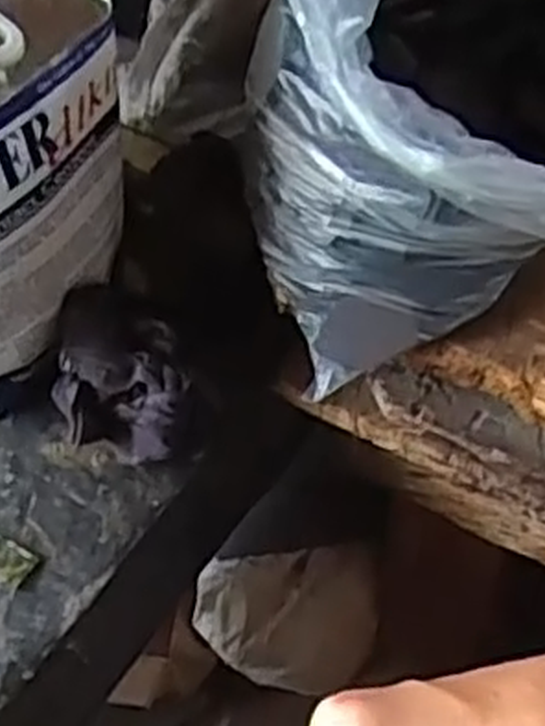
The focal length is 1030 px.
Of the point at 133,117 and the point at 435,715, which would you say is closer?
the point at 435,715

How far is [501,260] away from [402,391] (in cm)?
10.5

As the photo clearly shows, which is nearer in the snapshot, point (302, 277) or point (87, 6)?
point (87, 6)

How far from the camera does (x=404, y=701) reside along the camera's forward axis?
0.280 metres

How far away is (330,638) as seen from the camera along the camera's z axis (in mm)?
1012

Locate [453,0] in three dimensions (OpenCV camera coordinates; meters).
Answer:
(0.093, -0.183, 0.546)

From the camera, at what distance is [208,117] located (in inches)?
45.38

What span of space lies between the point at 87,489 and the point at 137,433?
0.055 meters

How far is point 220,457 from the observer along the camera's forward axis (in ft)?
2.092

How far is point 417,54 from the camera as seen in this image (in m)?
0.540

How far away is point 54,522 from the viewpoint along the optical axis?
0.609 m

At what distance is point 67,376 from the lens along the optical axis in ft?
1.961

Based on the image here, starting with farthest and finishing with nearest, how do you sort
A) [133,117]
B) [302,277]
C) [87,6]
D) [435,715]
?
[133,117] → [302,277] → [87,6] → [435,715]

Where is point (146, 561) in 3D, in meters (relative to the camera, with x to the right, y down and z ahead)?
(-0.075, 0.118, 0.610)

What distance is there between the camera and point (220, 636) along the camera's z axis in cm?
97.5

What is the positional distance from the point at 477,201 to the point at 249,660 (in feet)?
2.171

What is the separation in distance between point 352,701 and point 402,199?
268 mm

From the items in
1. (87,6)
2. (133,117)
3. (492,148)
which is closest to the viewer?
(492,148)

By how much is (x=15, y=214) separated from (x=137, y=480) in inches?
7.12

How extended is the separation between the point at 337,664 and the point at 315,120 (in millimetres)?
688

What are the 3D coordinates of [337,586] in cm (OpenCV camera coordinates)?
(6.4, 21.9, 99.2)

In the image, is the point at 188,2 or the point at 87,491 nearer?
the point at 87,491

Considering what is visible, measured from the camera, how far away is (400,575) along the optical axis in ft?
3.372
